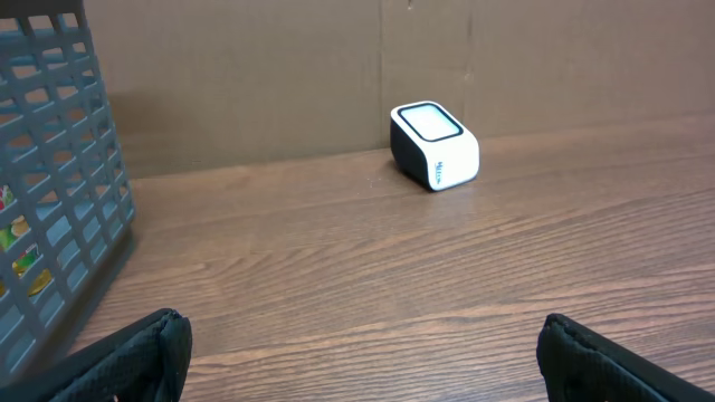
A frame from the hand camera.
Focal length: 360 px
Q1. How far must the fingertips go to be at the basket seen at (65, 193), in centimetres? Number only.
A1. 30.3

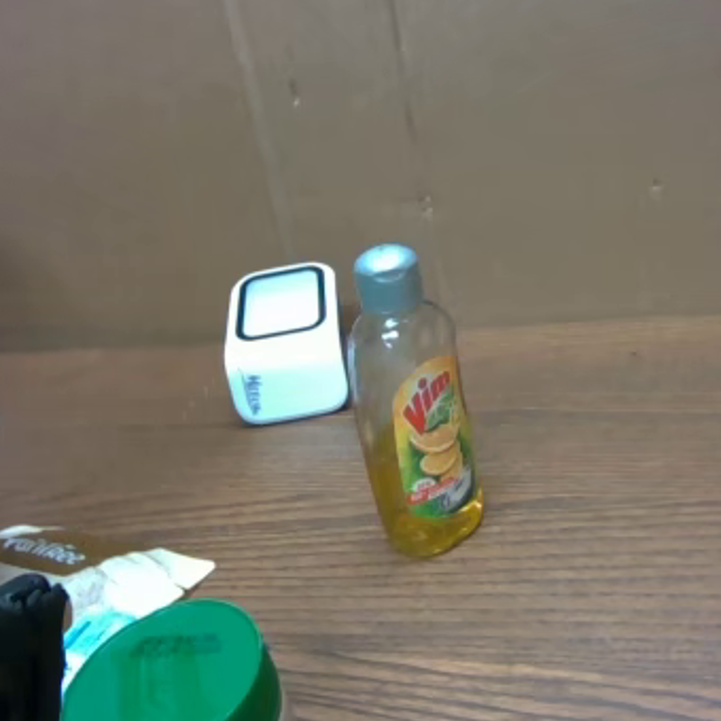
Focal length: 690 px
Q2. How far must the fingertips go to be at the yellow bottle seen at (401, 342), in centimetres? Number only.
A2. 24.0

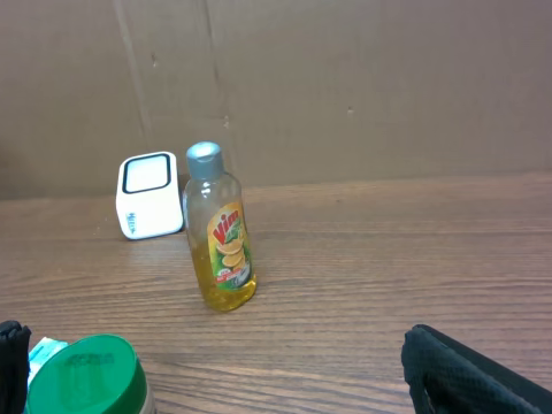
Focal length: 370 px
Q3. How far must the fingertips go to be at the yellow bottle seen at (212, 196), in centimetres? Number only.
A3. 23.9

